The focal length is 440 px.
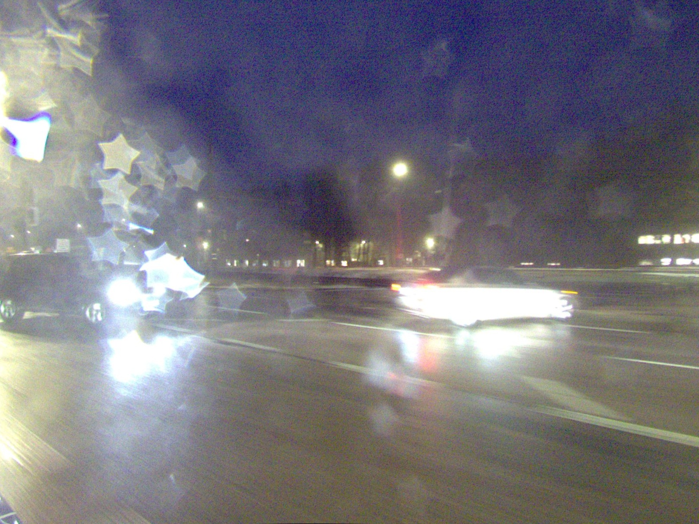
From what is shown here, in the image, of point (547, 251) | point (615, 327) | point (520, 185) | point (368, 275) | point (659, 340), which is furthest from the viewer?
point (547, 251)

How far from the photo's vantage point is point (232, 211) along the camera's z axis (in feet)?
248

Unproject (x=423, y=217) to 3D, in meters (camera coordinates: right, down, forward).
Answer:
(9.26, -5.47, 56.35)

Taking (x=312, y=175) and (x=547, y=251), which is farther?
(x=312, y=175)

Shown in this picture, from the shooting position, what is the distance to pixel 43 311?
32.6 feet

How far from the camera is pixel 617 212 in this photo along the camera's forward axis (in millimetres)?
44524

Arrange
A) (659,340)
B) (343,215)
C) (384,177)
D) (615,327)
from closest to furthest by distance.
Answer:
(659,340) < (615,327) < (384,177) < (343,215)

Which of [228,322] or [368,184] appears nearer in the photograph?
[228,322]

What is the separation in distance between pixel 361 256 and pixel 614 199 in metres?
30.2

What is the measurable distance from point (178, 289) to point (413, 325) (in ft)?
55.0

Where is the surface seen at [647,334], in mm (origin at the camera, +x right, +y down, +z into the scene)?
(5937, 1411, 9207)

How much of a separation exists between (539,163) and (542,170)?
3.89 feet

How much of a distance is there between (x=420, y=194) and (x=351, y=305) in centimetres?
4712

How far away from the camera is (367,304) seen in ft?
52.2

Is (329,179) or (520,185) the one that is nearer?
(520,185)

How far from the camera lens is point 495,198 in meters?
49.7

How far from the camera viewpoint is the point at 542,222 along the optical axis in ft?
180

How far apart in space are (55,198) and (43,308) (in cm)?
4007

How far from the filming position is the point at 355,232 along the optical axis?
2387 inches

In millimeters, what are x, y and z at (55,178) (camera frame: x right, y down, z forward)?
(-29775, -8194, 42038)

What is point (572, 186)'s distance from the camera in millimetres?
58050

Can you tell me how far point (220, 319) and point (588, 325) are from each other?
8.93m

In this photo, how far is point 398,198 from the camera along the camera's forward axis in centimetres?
5789
